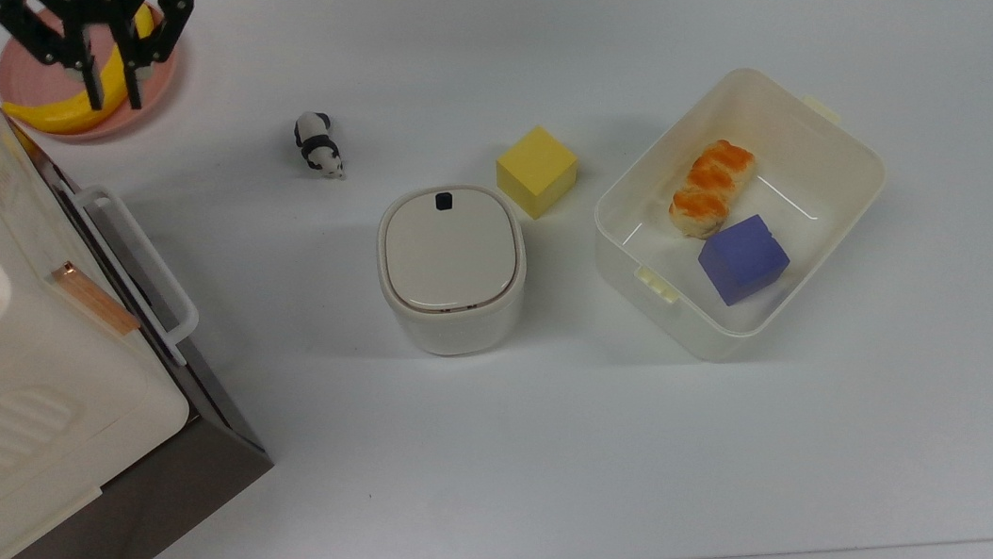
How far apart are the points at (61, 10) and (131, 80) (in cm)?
7.3
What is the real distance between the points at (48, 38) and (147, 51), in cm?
6.6
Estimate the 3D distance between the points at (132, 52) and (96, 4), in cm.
4.3
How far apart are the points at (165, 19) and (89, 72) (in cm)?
7.2
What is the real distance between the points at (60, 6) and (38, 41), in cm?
4.1
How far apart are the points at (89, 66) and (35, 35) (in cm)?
4.2
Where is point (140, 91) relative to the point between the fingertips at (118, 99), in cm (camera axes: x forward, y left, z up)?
-0.8, -2.1, 0.5
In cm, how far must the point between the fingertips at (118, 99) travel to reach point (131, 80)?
3.2
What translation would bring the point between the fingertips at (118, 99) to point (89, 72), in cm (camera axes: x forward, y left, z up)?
-3.2, 0.5, 1.6
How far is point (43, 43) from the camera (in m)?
0.59
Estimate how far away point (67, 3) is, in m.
0.57
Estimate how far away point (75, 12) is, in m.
0.57
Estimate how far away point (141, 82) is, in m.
0.64
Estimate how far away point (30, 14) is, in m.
0.59
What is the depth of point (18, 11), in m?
0.57
